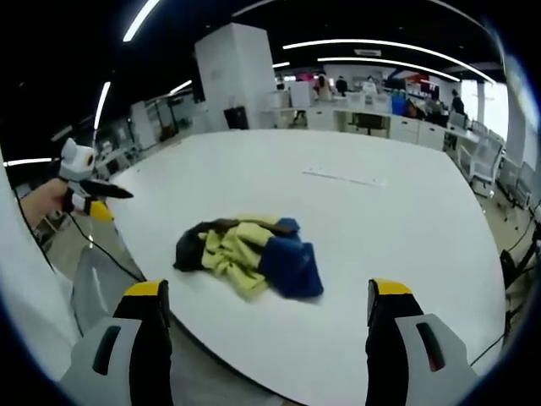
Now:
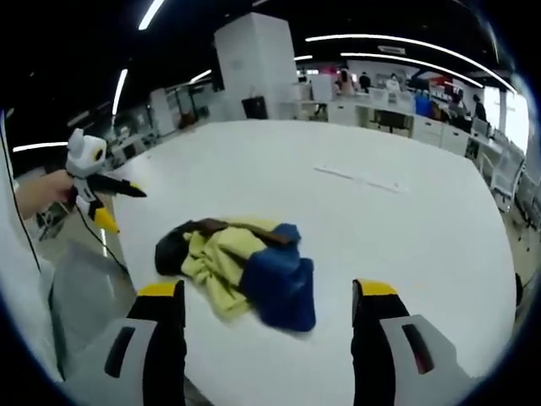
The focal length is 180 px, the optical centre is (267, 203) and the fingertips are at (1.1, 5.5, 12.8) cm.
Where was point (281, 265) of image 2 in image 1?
[290, 248]
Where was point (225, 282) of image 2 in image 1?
[244, 268]
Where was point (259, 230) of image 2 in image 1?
[265, 224]
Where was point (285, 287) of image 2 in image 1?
[295, 265]
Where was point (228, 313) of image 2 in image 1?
[251, 291]
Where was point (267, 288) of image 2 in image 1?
[283, 264]
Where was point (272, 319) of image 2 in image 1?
[287, 290]
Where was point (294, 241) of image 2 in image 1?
[294, 230]
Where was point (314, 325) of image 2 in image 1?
[322, 291]
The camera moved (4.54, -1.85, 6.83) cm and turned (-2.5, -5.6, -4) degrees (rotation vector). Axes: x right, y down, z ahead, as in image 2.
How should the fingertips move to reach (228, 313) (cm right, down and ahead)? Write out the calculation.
In image 1: (251, 291)
Lens distortion: too large to triangulate
Estimated depth ≈ 21.3 cm
Right of the camera ≈ -5.4 cm
Down from the camera ≈ 15.3 cm
From the fingertips = (right, down, depth) - fingertips = (-5.4, 15.3, 21.3) - (1.1, 5.5, 12.8) = (-6.5, 9.8, 8.5) cm
Between the fingers? no
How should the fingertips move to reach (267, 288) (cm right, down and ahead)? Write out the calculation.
In image 1: (283, 264)
Lens distortion: too large to triangulate
Estimated depth ≈ 20.6 cm
Right of the camera ≈ 0.0 cm
Down from the camera ≈ 10.5 cm
From the fingertips = (right, down, depth) - fingertips = (0.0, 10.5, 20.6) - (1.1, 5.5, 12.8) = (-1.1, 5.0, 7.8) cm
Between the fingers? no
